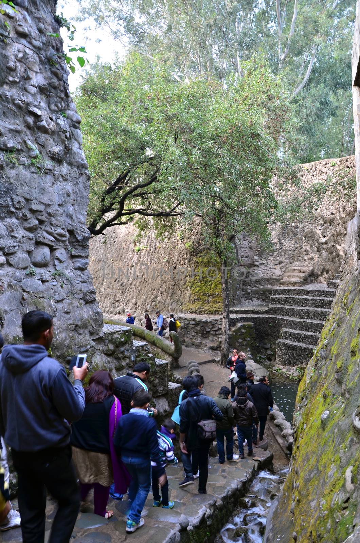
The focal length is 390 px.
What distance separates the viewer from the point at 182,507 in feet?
12.6

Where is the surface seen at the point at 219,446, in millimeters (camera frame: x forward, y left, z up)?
(5422, -553, -2448)

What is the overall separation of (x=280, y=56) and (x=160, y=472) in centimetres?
2307

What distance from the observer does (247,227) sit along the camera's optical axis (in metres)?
11.5

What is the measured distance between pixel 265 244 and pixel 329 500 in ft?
35.6

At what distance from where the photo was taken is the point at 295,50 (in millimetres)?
21766

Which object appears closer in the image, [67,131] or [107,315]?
[67,131]

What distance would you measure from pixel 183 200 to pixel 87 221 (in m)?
3.23

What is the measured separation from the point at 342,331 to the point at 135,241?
13.2 meters

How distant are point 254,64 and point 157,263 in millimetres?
9616

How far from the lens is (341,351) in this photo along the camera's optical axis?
3.83 meters

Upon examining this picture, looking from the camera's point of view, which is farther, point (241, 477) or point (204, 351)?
point (204, 351)

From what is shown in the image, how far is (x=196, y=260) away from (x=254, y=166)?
5.29 meters

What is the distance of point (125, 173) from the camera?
10484 millimetres

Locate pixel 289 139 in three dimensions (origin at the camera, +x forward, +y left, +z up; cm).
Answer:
(1511, -428, 514)

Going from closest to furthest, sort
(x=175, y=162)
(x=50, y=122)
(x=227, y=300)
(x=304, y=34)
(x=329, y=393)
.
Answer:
(x=329, y=393) < (x=50, y=122) < (x=175, y=162) < (x=227, y=300) < (x=304, y=34)

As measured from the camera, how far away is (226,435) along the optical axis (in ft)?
17.6

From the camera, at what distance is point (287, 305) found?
14.2 meters

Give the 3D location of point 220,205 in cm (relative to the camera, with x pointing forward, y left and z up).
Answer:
(1122, -117, 192)

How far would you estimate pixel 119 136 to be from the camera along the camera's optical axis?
9898 millimetres

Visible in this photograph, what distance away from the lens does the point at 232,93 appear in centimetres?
1329

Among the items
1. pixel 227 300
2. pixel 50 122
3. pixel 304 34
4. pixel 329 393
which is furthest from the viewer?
pixel 304 34
